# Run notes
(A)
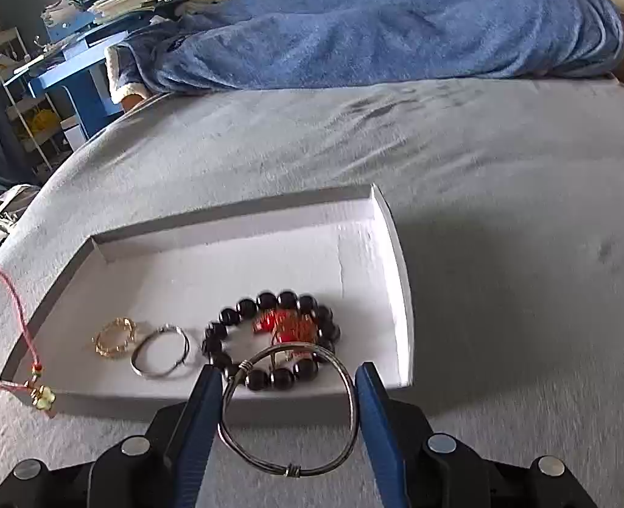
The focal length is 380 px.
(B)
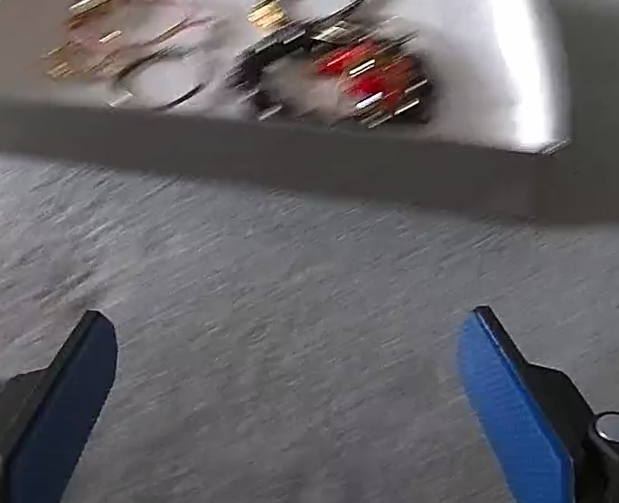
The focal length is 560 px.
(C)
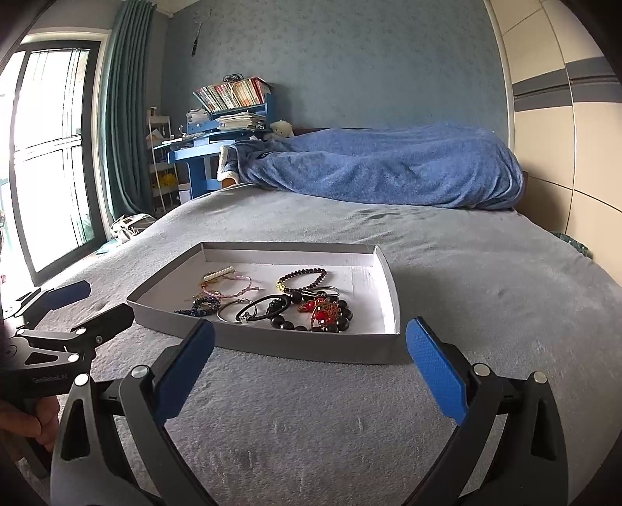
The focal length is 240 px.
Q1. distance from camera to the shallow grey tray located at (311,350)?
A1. About 0.189 m

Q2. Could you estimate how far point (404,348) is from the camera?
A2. About 0.202 m

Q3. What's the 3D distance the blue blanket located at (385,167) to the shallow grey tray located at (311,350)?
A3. About 0.868 m

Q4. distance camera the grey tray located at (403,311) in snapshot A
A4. About 0.204 m

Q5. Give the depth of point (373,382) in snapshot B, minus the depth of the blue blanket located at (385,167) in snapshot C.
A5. -0.718 m

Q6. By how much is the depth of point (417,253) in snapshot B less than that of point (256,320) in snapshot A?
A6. 0.062 m

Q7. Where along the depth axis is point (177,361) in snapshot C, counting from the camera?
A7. About 0.073 m

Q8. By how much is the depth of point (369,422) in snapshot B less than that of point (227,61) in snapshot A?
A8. 0.710 m

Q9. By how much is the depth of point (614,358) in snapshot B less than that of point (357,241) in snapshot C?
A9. 0.310 m

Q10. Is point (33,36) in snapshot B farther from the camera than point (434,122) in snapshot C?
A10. No

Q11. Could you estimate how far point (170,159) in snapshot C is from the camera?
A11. About 1.458 m

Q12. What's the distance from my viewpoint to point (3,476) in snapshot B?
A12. About 0.066 m

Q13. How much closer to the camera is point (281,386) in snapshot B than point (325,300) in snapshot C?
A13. 0.088 m

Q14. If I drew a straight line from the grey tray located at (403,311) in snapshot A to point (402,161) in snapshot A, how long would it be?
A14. About 0.259 m

